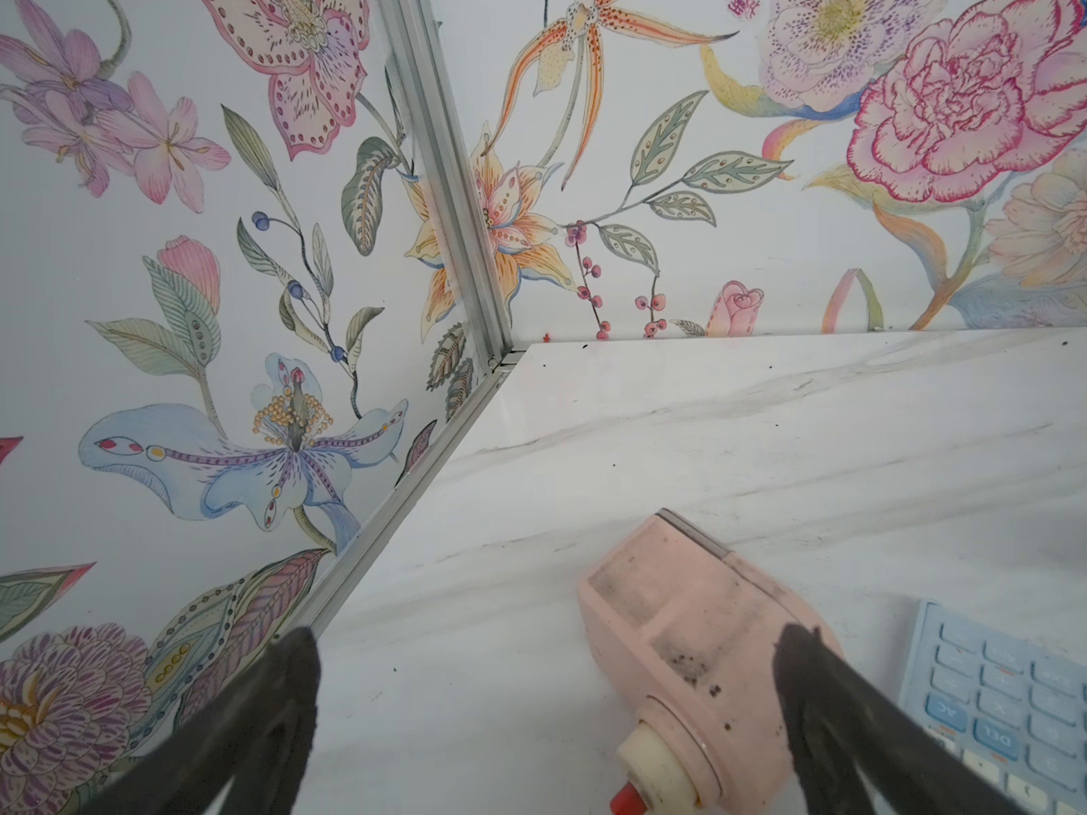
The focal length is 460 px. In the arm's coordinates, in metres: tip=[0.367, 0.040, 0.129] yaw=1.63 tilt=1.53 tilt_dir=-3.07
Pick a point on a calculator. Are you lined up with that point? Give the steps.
Calculator: at (1064, 720)
Going straight down, the gripper lands: below the picture
Gap right in the picture ≈ 0.156 m
Gap up in the picture ≈ 0.026 m
Picture right, in the arm's axes = (cos(yaw), sin(yaw)) = (cos(1.63), sin(1.63)) = (-0.059, 0.998)
Picture up, in the arm's axes = (-sin(yaw), cos(yaw)) = (-0.998, -0.059)
Move = gap right * picture right + gap up * picture up = 0.156 * (-0.059, 0.998) + 0.026 * (-0.998, -0.059) = (-0.035, 0.154) m
Target = tip + move = (0.367, 0.040) + (-0.035, 0.154) = (0.332, 0.194) m
Distance to move = sqrt((-0.035)^2 + 0.154^2) = 0.158 m
Lined up (within 0.02 m)? 0.158 >= 0.02, so no
